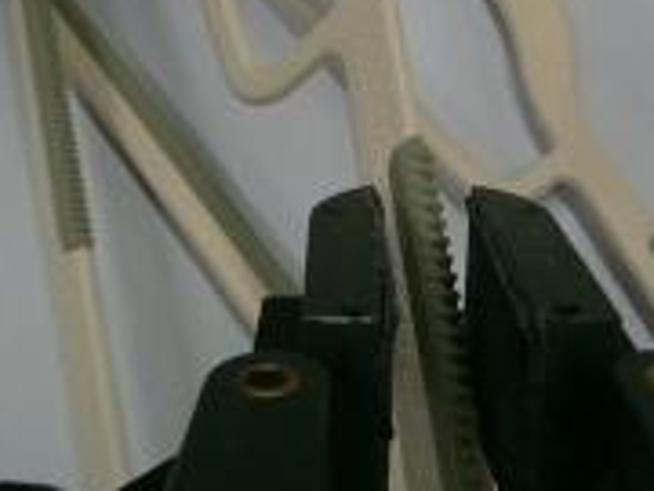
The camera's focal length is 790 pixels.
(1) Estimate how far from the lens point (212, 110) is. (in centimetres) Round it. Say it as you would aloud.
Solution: twenty centimetres
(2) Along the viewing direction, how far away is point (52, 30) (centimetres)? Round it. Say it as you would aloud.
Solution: twenty-one centimetres
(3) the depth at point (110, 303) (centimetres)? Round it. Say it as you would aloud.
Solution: seventeen centimetres
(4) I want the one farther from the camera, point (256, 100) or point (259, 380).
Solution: point (256, 100)
